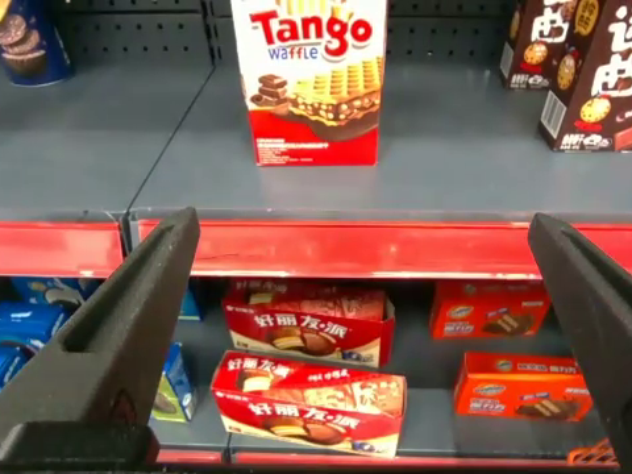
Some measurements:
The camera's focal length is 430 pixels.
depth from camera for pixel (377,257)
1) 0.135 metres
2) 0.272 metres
2
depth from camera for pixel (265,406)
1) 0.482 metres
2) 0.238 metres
1
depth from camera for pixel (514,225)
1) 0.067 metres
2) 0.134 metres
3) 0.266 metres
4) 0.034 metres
3
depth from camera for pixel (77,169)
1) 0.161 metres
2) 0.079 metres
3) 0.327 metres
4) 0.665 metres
3
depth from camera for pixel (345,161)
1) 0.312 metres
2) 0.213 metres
1
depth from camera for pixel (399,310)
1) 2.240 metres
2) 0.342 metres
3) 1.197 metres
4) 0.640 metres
4
